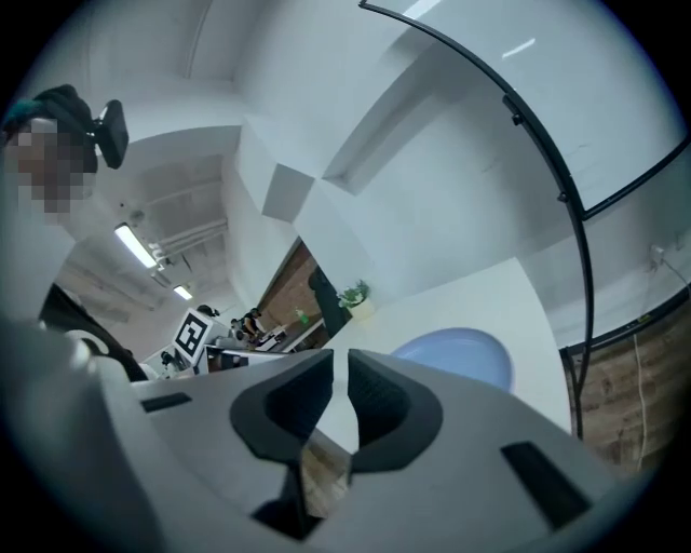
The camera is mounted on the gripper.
Depth of the plate at pixel x=459, y=358 from the viewer (m)? Round it.
Answer:
0.25 meters
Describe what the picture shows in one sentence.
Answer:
A tilted fisheye view from a gripper shows a white table with a blue plate and a small potted plant, with a whiteboard frame on the right and a person with a blurred face on the left.
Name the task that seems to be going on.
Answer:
Moving a gripper near a tabletop; exact task unclear
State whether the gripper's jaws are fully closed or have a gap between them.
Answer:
A gap between them
